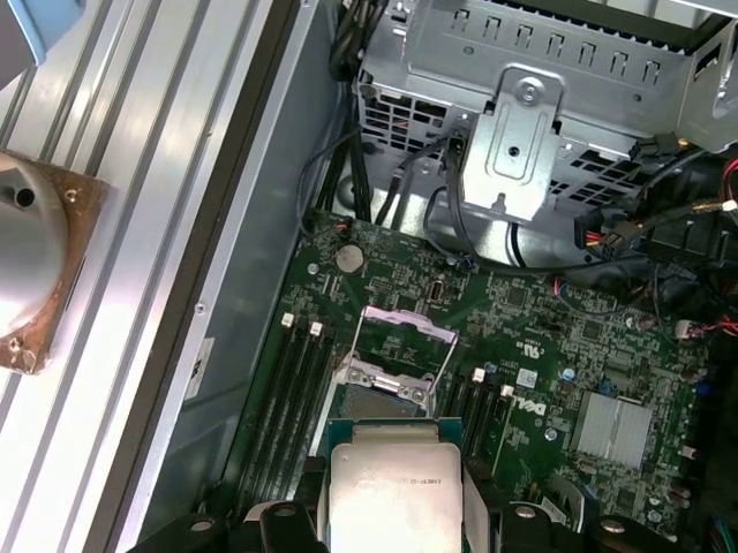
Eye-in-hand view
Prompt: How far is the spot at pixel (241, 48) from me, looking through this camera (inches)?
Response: 14.6 in

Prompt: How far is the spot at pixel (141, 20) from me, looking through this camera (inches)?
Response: 14.8 in

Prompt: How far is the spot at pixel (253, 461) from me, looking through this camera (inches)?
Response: 12.5 in

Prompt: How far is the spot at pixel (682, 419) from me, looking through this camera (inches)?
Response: 12.5 in

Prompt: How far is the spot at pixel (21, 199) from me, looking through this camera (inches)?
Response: 12.8 in

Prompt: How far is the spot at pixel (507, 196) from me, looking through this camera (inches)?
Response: 10.0 in

